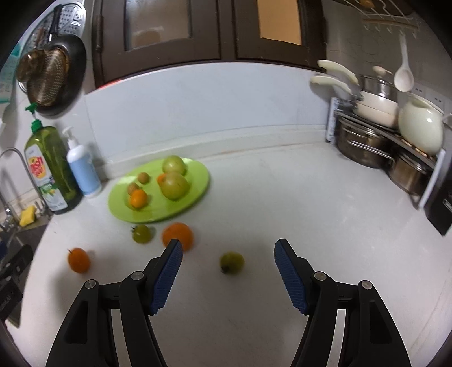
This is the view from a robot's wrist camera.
Of the green plate and the small green tomato, the one with the larger depth is the green plate.
The estimated width of the small green tomato is 2.9 cm.
The distance separating the small green tomato at (232,262) and the green plate at (198,192) is roughly 15.3 cm.
